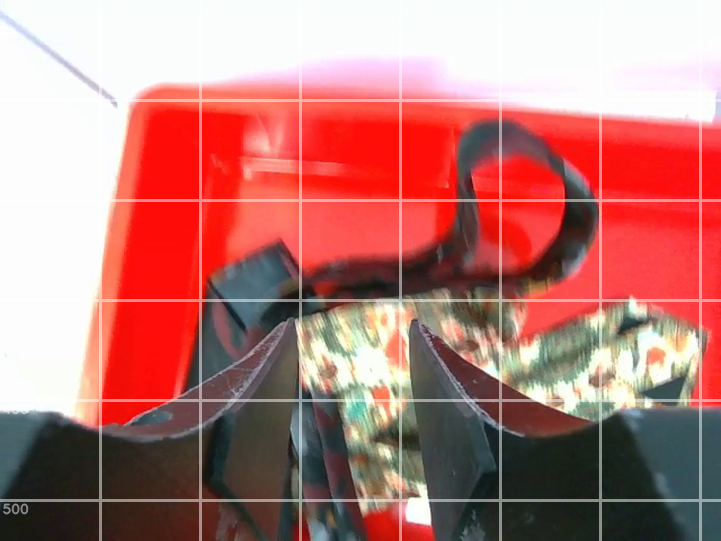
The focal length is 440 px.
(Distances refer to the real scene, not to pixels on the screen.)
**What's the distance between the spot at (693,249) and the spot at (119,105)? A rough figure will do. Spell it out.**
Four hundred twenty-two millimetres

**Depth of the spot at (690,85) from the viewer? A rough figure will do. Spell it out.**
Two hundred ninety-nine millimetres

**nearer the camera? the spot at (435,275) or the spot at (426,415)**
The spot at (426,415)

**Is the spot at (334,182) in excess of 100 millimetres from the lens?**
Yes

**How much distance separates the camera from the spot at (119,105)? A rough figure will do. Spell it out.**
Three hundred thirty-two millimetres

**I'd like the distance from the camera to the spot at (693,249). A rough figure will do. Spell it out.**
Two hundred eighty-nine millimetres

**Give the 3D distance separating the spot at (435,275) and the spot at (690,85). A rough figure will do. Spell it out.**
Two hundred twenty-two millimetres

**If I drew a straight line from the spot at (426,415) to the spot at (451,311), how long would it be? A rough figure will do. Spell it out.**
One hundred sixty-nine millimetres

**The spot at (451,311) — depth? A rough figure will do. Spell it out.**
Two hundred seventy-two millimetres

